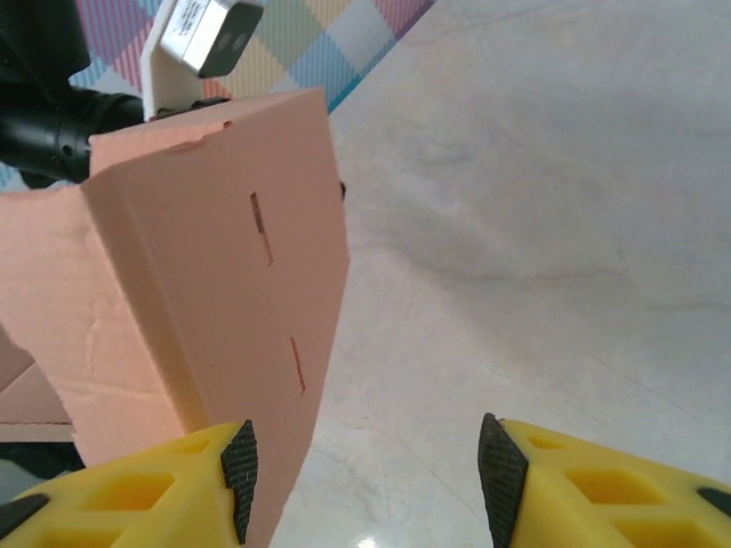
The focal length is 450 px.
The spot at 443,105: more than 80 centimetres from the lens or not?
Nope.

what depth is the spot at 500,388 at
Relative to the camera, the spot at 500,388 sits at a depth of 30.3 centimetres.

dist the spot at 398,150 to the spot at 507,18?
The vector from the spot at 398,150 to the spot at 507,18 has a length of 20.9 centimetres.

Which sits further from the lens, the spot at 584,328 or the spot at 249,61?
In this photo, of the spot at 249,61 and the spot at 584,328, the more distant one is the spot at 249,61.

